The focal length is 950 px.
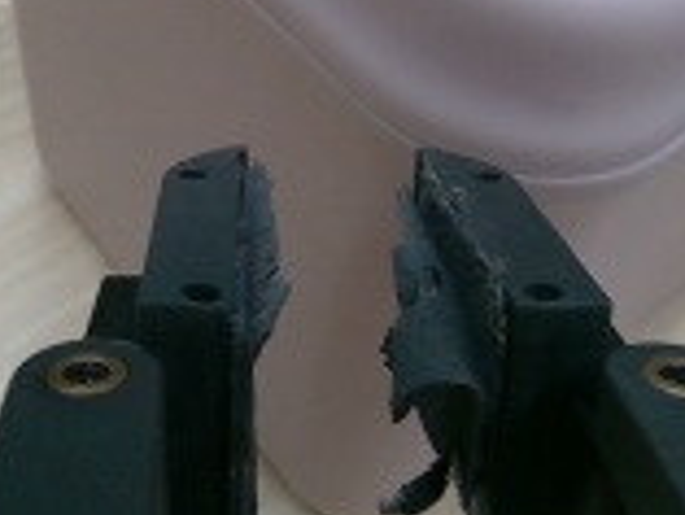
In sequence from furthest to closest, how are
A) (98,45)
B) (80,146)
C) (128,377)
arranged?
1. (80,146)
2. (98,45)
3. (128,377)

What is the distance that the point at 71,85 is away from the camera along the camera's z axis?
0.209 metres

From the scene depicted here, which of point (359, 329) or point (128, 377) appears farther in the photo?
point (359, 329)

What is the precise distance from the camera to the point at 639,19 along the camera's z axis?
0.113 metres

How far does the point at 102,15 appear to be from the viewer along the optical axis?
17.7 cm

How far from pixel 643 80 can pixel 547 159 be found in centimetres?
1.6

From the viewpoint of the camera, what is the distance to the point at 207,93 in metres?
0.160

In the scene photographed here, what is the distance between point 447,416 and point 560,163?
1.79 inches

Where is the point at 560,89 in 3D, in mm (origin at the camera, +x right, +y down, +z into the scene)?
(26, -21, 117)

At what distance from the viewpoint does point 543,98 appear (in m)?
0.117

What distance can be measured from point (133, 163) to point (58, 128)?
3.8 cm

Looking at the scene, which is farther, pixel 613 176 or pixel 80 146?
pixel 80 146

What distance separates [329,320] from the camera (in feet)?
0.549

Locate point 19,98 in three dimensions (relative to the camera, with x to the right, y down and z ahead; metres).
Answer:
(-0.099, -0.049, 0.281)

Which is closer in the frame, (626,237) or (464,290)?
(464,290)

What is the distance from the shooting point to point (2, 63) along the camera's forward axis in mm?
289

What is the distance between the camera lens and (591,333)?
0.079 m

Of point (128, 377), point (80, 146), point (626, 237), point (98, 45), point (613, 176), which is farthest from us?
point (80, 146)

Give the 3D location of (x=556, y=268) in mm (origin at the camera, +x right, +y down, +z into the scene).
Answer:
(18, 1, 83)

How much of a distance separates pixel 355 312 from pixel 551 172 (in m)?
0.056

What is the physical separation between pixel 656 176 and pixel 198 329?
0.079 metres

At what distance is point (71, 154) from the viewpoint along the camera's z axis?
232 mm

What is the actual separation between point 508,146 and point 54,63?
138 mm
